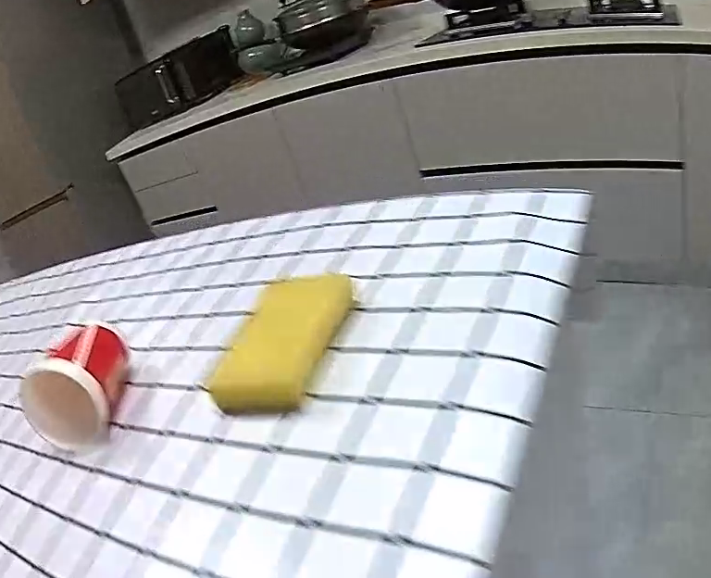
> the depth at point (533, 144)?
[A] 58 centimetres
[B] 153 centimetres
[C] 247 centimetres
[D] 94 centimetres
B
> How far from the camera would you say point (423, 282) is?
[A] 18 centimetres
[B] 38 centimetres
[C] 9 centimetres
B
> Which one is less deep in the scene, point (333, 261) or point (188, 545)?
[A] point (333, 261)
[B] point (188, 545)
B
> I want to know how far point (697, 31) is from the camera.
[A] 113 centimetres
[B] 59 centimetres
A
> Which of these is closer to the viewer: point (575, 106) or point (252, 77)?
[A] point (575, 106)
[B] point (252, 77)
A
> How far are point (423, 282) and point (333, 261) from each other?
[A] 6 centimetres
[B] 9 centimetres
B
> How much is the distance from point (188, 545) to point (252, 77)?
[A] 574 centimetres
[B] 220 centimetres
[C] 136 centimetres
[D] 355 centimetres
B
